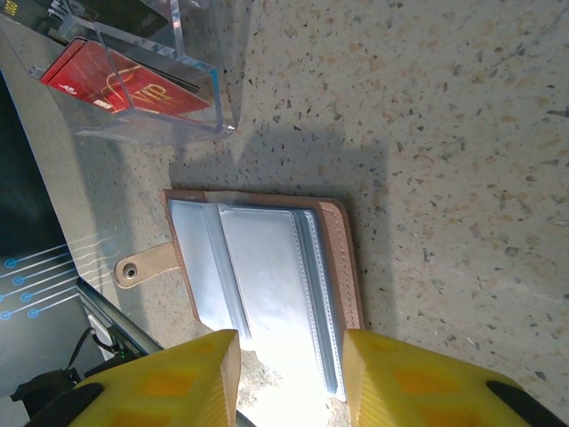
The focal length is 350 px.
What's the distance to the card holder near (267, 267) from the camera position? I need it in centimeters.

17

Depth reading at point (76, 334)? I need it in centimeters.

74

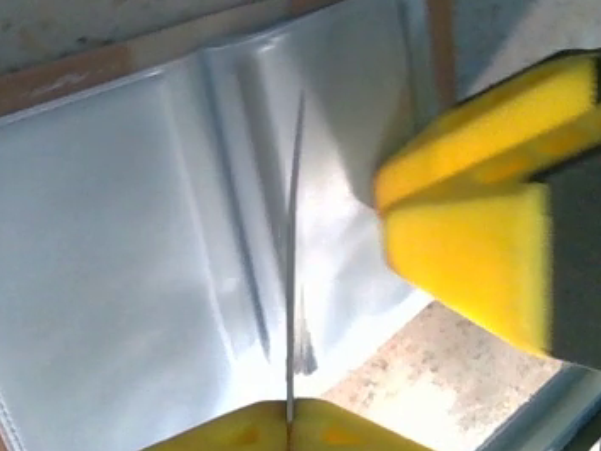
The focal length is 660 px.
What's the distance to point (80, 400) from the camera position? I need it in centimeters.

13

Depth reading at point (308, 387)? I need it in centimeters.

19

